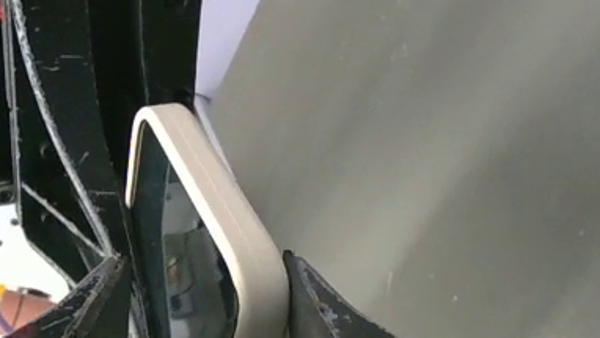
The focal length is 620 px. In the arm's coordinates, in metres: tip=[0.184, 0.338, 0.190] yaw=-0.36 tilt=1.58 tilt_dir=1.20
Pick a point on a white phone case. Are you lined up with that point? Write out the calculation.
White phone case: pixel (247, 250)
Going straight down, the gripper lands at: (205, 269)
Gap right in the image ≈ 0.024 m
Gap up in the image ≈ -0.011 m (as if seen from straight overhead; perspective puts the point's pixel above the landing spot)
Image right, in the arm's axes = (cos(yaw), sin(yaw)) = (cos(-0.36), sin(-0.36)) = (0.936, -0.352)
Image up, in the arm's axes = (-sin(yaw), cos(yaw)) = (0.352, 0.936)
Move = gap right × image right + gap up × image up = 0.024 × (0.936, -0.352) + (-0.011) × (0.352, 0.936) = (0.019, -0.019) m
New position = tip + move = (0.184, 0.338) + (0.019, -0.019) = (0.203, 0.319) m
Distance to move = √(0.019² + (-0.019)²) = 0.027 m
Lined up (within 0.02 m)? 0.027 ≥ 0.02, so no
